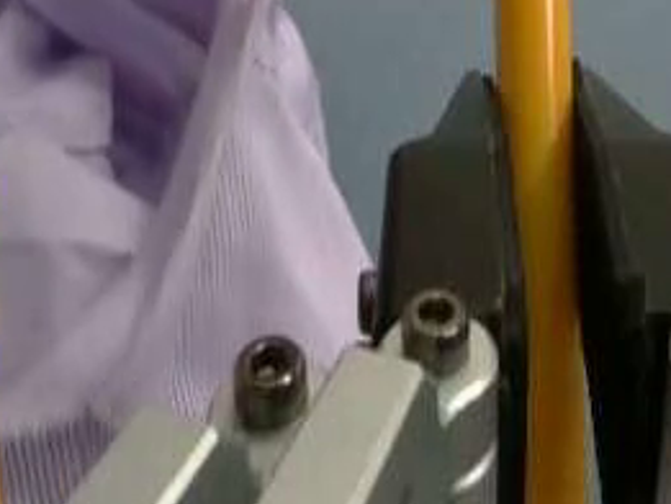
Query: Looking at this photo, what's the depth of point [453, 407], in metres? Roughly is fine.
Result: 0.08 metres
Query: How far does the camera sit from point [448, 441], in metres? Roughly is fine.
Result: 0.08 metres
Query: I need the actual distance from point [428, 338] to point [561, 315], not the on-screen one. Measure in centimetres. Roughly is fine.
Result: 4 centimetres
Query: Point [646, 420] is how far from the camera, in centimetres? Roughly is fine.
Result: 9 centimetres
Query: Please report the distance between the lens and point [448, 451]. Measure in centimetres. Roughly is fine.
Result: 8 centimetres
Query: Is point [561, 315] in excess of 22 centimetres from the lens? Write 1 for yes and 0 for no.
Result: 0
